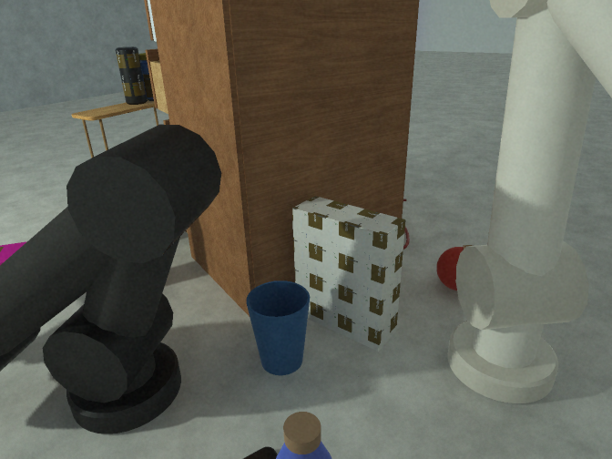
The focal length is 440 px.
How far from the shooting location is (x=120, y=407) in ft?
1.724

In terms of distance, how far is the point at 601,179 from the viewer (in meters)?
1.252

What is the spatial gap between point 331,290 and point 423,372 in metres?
0.171

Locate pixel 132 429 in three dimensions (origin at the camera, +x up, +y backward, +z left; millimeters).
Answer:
(-243, -534, 211)

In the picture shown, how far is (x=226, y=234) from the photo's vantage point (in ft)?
2.346

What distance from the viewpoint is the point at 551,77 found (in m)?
0.433

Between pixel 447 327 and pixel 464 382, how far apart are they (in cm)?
12.1

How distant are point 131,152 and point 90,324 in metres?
0.221

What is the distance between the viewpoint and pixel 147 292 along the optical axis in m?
0.475

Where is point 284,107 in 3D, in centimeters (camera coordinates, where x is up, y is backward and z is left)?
(16.8, -61.1, 3.0)

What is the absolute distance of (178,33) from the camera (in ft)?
2.119

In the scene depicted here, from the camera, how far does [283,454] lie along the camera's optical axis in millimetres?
359

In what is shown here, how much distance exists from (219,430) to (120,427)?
0.118 metres

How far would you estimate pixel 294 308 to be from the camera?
63.4 cm

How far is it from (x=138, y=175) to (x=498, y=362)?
48.8cm

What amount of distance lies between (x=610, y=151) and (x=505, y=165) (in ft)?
4.200

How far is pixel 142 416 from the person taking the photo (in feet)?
1.752

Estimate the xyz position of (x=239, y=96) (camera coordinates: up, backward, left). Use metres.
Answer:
(0.170, -0.566, 0.086)
